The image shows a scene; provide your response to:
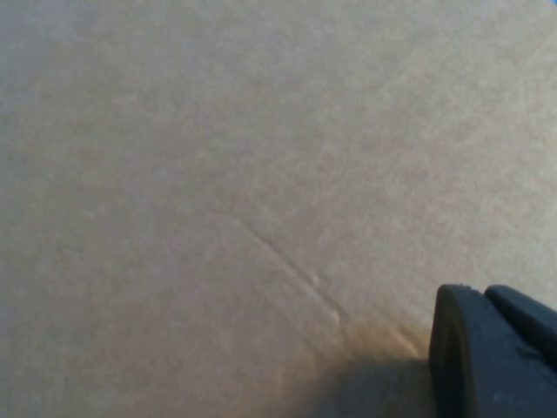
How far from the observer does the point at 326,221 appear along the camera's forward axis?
15.4 cm

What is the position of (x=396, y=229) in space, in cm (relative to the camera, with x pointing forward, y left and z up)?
(15.4, -3.4, -0.4)

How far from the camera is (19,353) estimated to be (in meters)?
0.129

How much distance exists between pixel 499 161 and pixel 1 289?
15.0 cm

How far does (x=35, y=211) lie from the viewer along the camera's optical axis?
151mm

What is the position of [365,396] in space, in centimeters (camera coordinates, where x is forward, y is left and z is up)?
(12.8, -2.0, -4.4)

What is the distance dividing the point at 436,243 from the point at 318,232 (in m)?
0.034

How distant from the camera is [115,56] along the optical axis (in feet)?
0.615

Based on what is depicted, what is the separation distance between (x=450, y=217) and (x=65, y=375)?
0.112 m

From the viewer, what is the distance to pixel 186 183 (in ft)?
0.522

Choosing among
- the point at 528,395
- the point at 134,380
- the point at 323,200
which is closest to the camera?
the point at 528,395

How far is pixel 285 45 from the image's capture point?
195mm

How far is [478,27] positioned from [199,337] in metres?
0.159

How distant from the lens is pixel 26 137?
6.52 inches

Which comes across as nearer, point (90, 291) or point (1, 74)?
point (90, 291)

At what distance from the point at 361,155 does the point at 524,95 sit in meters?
0.067

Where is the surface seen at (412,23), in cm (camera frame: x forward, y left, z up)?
(20.6, -5.1, 7.3)

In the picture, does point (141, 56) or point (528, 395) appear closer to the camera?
point (528, 395)

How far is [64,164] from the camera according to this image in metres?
0.161

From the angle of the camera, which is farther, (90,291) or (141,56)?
(141,56)

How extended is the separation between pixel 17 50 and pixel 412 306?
6.20 inches

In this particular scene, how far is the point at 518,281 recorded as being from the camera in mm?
147

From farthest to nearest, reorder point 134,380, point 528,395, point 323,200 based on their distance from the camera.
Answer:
1. point 323,200
2. point 134,380
3. point 528,395
